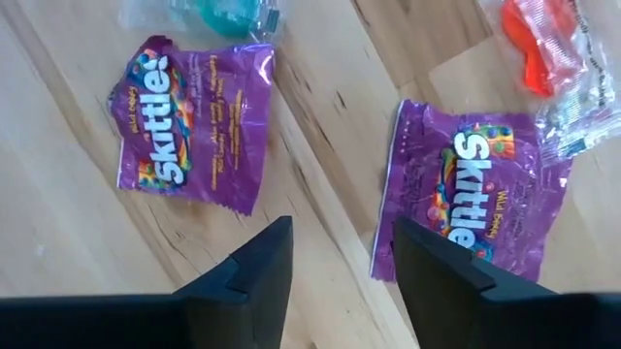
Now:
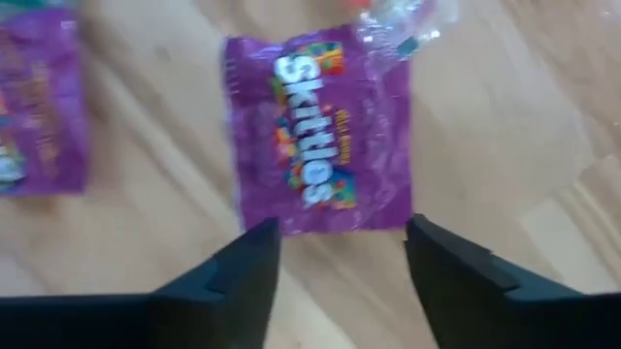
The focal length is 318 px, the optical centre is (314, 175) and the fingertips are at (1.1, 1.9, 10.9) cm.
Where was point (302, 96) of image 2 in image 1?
[470, 172]
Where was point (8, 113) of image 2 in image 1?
[191, 126]
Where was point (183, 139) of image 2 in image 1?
[340, 179]
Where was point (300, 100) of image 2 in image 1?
[467, 175]
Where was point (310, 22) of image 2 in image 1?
[488, 103]
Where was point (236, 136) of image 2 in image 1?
[388, 187]
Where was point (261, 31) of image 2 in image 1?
[439, 101]
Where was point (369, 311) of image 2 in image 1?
out of view
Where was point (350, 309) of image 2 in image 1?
out of view
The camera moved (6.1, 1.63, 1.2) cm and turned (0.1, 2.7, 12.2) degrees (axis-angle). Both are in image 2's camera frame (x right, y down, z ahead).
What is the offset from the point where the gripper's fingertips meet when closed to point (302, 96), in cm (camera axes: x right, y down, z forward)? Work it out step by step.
In image 1: (470, 172)
Lens distortion: small
Corrected for the turn = (470, 172) rotated by (-0.1, -2.7, -12.2) degrees = (448, 142)
Disparity in x = 448 - 302 = 146 px
Pixels from centre = 448 - 314 = 134 px
Depth = (focal length × move right - pixels from centre × move ahead) / disparity = (318 × 6.1 - 134 × 1.2) / 146 = (1939.8 - 160.8) / 146 = 1779 / 146 = 12.2 cm
Right of the camera = (x - centre x) × depth / focal length = (302 - 314) × 12.2 / 318 = -0.5 cm
Down from the camera = (y - centre y) × depth / focal length = (96 - 175) × 12.2 / 318 = -3.0 cm
From the fingertips = (right, down, depth) - fingertips = (-0.5, -3.0, 12.2) - (1.1, 1.9, 10.9) = (-1.6, -4.9, 1.3) cm
Between the fingers? no
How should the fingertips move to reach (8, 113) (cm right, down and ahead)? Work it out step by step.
In image 1: (191, 126)
Lens distortion: small
Corrected for the turn = (191, 126) rotated by (-0.1, -2.7, -12.2) degrees = (166, 155)
Disparity in x = 166 - 8 = 158 px
Pixels from centre = 166 - 314 = -148 px
Depth = (focal length × move right - pixels from centre × move ahead) / disparity = (318 × 6.1 - (-148) × 1.2) / 158 = (1939.8 - (-177.6)) / 158 = 2117.4 / 158 = 13.4 cm
Right of the camera ≈ -13.1 cm
Down from the camera ≈ -2.6 cm
From the fingertips = (right, down, depth) - fingertips = (-13.1, -2.6, 13.4) - (1.1, 1.9, 10.9) = (-14.2, -4.5, 2.5) cm
Between the fingers? no
